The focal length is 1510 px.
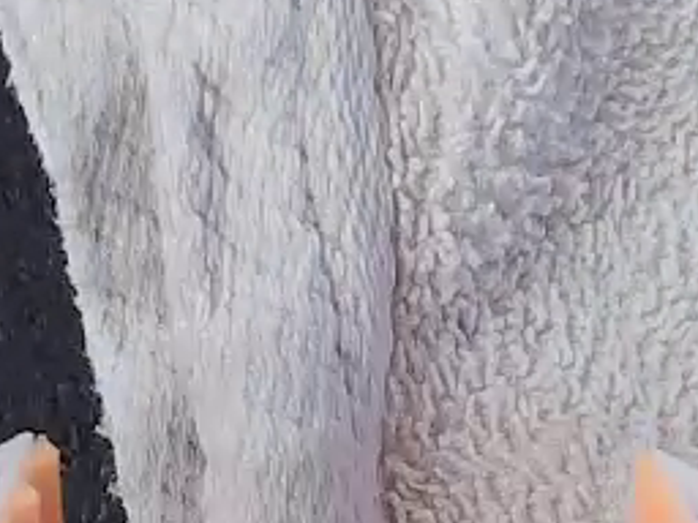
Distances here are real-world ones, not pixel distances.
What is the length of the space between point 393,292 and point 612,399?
2.3 cm

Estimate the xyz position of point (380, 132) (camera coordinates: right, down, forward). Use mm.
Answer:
(3, -11, 125)

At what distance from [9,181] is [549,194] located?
5.1 centimetres

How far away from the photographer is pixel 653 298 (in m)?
0.132

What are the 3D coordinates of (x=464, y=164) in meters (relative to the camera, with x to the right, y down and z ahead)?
(0.010, -0.008, 0.127)

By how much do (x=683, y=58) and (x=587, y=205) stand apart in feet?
0.057

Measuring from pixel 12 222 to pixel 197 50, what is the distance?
0.030m

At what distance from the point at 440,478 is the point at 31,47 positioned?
52 millimetres

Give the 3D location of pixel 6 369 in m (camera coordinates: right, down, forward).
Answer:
(-0.033, 0.010, 0.140)

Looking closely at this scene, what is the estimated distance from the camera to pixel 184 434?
0.125 meters

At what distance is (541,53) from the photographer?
12.9 cm

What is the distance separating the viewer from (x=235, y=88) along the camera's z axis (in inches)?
4.85

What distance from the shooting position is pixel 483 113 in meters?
0.127

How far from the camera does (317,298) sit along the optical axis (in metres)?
0.122

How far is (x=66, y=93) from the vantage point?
0.422 ft

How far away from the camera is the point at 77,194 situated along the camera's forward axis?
0.128 m

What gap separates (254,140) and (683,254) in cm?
4.0

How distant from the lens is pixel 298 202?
12.3 centimetres
